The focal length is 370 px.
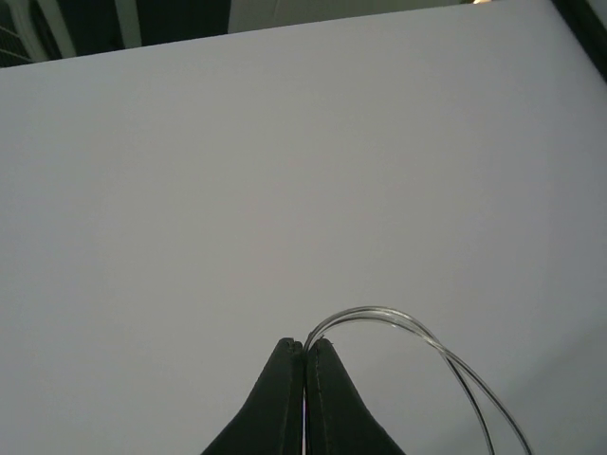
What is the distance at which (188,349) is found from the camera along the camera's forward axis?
30.8cm

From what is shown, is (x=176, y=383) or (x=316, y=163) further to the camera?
(x=316, y=163)

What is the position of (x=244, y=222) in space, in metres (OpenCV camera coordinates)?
(-0.058, -0.008, 0.353)

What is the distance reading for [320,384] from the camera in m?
0.069

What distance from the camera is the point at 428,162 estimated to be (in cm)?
43.9

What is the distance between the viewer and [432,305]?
38.4 centimetres

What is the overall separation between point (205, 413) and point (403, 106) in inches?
15.46

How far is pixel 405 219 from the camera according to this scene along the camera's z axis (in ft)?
1.329

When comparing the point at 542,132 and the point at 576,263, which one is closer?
the point at 576,263

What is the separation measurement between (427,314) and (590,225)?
0.295 meters

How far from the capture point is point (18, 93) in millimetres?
332

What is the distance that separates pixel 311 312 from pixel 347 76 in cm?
28.1

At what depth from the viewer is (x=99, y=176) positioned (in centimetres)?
32.9

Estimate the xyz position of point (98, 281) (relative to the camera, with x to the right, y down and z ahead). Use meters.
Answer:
(-0.170, 0.042, 0.303)

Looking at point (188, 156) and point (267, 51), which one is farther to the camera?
point (267, 51)

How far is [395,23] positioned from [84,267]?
47.6 cm

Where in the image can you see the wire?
[379, 315]

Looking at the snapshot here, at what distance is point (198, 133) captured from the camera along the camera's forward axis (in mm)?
367
